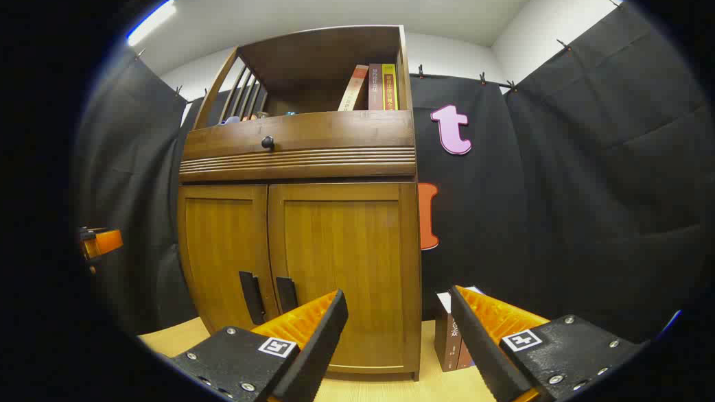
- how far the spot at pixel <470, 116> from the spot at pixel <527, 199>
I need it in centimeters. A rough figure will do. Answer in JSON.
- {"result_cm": 59}
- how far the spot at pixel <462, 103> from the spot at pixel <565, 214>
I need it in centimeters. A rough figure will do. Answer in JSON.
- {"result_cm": 85}
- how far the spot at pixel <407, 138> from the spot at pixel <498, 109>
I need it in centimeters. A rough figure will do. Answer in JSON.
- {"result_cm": 100}
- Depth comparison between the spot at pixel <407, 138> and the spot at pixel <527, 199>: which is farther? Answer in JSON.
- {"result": "spot at pixel <527, 199>"}
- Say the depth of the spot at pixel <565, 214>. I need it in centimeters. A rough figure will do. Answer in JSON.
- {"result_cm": 62}
